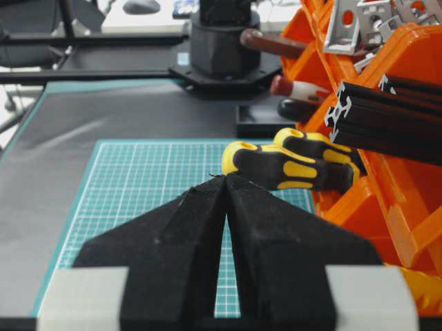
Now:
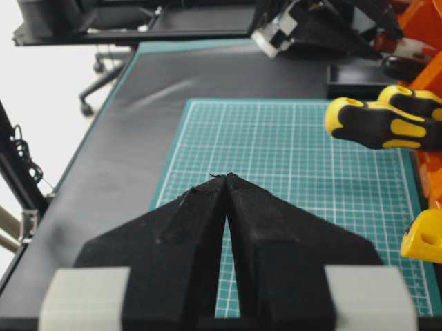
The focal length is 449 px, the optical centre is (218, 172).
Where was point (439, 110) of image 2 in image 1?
[329, 151]
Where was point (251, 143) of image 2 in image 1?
[161, 184]
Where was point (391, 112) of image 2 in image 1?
[284, 155]
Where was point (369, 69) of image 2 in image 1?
[276, 109]
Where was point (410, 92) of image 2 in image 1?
[302, 135]
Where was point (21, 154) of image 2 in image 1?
out of view
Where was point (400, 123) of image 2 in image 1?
[292, 165]
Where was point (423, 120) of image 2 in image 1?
[314, 161]
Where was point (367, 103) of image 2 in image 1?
[261, 146]
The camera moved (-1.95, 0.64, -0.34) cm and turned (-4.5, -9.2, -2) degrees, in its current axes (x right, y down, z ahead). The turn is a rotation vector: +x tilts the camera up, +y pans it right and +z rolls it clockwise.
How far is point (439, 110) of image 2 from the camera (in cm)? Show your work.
Same point in image 1: (329, 151)
Lens distortion: small
With the camera's turn undone = (329, 151) rotated by (4.5, 9.2, 2) degrees = (412, 119)
Disparity in x = 412 - 439 = -27 px
Pixels from centre = 412 - 218 = 194 px
Depth = (focal length * move right - pixels from centre * move ahead) / disparity = (449 * (-1.95) - 194 * (-0.34)) / (-27) = (-875.55 - (-65.96)) / (-27) = -809.59 / (-27) = 30.0 cm
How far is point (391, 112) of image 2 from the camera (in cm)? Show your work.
Same point in image 1: (284, 155)
Lens distortion: small
With the camera's turn undone = (284, 155) rotated by (4.5, 9.2, 2) degrees = (362, 122)
Disparity in x = 362 - 391 = -29 px
Pixels from centre = 362 - 218 = 144 px
Depth = (focal length * move right - pixels from centre * move ahead) / disparity = (449 * (-1.95) - 144 * (-0.34)) / (-29) = (-875.55 - (-48.96)) / (-29) = -826.59 / (-29) = 28.5 cm
